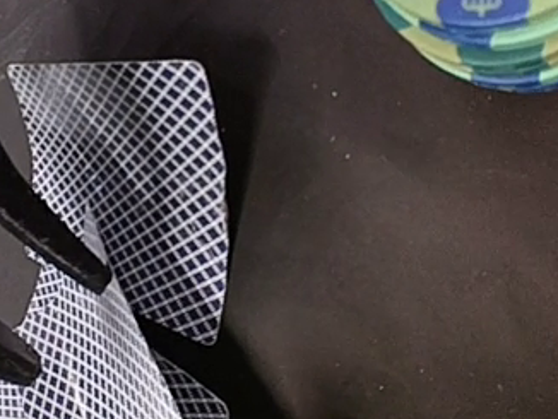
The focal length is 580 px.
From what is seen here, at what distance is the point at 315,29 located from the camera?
10.9 cm

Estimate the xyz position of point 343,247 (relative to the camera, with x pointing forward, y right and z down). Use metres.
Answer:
(0.104, 0.012, 0.007)

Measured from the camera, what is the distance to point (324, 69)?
0.11 meters

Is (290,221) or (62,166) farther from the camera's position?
(62,166)

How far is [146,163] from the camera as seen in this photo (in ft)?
0.42

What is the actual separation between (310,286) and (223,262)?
0.02 meters

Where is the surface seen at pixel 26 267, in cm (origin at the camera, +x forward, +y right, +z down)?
(17.1, -7.9, 1.9)

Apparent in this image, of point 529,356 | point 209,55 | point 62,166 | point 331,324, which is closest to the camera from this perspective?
point 529,356

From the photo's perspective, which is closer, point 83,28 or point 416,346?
point 416,346

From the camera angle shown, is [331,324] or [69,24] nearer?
[331,324]

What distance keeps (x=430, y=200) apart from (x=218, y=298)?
4.9 cm

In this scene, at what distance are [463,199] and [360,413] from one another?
0.04 meters

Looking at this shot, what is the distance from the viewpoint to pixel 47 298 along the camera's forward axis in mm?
151

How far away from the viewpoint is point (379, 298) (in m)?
0.10

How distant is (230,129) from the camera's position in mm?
122

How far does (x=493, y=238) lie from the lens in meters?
0.09

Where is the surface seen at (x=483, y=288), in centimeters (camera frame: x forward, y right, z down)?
(8.8, 3.2, 1.3)

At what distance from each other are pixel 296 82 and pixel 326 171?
0.061 ft

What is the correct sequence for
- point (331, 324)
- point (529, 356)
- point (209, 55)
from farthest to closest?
1. point (209, 55)
2. point (331, 324)
3. point (529, 356)

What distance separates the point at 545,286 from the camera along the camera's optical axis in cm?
8.2

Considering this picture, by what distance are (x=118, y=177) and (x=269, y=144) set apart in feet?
0.14

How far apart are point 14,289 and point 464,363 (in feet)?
0.48

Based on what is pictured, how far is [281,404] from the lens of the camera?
111 mm
